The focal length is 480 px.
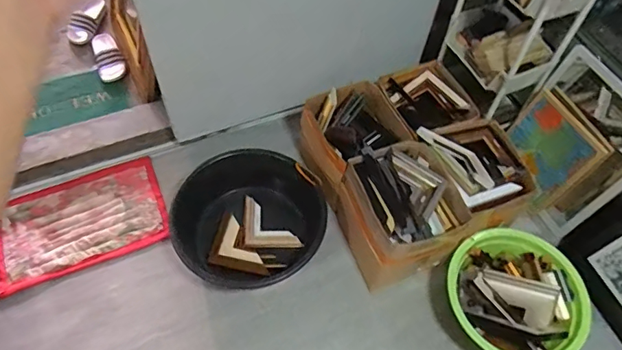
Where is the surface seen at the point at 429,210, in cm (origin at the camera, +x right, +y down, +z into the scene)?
(32.7, 9.8, 132.0)

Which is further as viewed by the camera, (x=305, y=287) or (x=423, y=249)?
(x=305, y=287)

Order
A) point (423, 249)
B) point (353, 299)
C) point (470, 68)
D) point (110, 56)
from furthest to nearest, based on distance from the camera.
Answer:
point (110, 56) > point (470, 68) > point (353, 299) > point (423, 249)

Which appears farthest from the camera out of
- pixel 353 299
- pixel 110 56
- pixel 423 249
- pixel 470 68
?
pixel 110 56

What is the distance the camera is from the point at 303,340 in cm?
140.3

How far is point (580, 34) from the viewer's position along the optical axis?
1417mm

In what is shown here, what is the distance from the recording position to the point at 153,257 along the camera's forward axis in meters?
1.509

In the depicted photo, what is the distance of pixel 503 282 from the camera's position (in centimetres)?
135.3

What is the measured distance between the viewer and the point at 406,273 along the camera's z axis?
1.469m

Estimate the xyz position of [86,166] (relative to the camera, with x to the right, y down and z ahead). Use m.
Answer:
(-0.787, -0.030, 1.679)

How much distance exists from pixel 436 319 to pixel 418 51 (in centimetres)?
101.0

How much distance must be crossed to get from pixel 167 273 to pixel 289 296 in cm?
38.1

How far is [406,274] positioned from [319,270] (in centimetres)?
26.8

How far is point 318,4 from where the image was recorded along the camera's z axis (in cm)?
151.9

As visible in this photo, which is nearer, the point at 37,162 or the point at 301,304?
the point at 301,304

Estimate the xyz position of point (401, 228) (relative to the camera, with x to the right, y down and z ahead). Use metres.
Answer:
(0.246, 0.145, 1.301)

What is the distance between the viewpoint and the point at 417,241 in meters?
1.284

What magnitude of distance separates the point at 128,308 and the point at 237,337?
333 mm

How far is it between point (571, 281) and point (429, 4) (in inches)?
40.41

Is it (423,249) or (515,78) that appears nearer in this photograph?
(423,249)

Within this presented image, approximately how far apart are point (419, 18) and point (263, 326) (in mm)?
1195

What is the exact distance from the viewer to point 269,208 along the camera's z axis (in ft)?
5.245

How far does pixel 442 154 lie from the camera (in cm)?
144.7
